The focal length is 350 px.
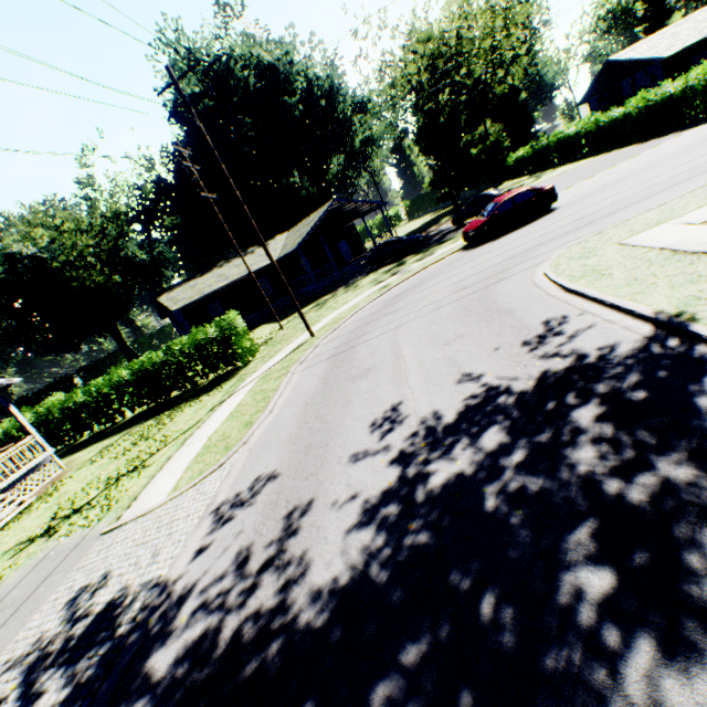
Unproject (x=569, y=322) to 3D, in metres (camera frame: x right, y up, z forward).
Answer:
(4.52, 0.66, 7.41)

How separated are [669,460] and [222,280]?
106 ft

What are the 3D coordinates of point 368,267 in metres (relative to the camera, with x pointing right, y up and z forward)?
(1.35, 7.73, 31.92)

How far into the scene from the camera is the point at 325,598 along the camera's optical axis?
4191 millimetres

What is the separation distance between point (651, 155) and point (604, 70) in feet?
71.8

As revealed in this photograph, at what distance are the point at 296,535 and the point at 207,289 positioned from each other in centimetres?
2862

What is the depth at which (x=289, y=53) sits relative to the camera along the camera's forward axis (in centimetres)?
4531

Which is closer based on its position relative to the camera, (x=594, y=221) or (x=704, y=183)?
(x=704, y=183)

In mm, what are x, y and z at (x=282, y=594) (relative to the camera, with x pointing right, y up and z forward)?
(-910, -3083, 4516)

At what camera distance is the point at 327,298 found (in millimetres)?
27391

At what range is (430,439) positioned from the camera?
5992 millimetres

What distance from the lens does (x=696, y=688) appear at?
2.34m

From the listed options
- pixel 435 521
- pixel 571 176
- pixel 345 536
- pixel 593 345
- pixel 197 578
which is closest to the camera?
pixel 435 521

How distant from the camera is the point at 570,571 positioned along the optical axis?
10.8 feet

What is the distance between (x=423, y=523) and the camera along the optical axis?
452 centimetres

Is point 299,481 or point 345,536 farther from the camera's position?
point 299,481

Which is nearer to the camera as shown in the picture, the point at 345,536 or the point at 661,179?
the point at 345,536

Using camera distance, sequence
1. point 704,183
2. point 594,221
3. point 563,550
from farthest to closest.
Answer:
point 594,221 → point 704,183 → point 563,550

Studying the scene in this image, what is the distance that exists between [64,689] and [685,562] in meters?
7.38

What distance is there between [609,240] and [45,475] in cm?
2476

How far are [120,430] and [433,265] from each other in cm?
1897

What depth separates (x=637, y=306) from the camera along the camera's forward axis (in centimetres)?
653

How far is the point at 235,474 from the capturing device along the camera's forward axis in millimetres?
8070
